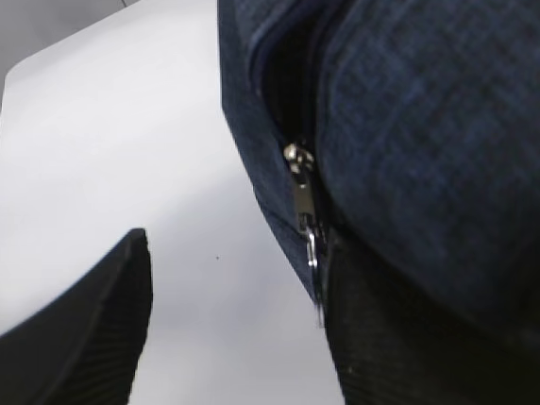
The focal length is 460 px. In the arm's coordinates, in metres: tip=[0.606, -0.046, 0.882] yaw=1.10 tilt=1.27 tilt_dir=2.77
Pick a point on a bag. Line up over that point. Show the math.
Bag: at (407, 93)
Spot straight below the gripper: below the image
Gap right in the image ≈ 0.043 m
Gap up in the image ≈ -0.011 m (measured parallel to the ground, though from here the point appears above the landing spot)
Image right, in the arm's axes = (cos(yaw), sin(yaw)) = (cos(1.10), sin(1.10)) = (0.454, 0.891)
Image up, in the arm's axes = (-sin(yaw), cos(yaw)) = (-0.891, 0.454)
Move = gap right × image right + gap up × image up = 0.043 × (0.454, 0.891) + (-0.011) × (-0.891, 0.454) = (0.029, 0.033) m
Target = tip + move = (0.606, -0.046) + (0.029, 0.033) = (0.635, -0.013) m
Length of the move = √(0.029² + 0.033²) = 0.044 m
Lined up before the move (within 0.02 m)? 0.044 ≥ 0.02, so no
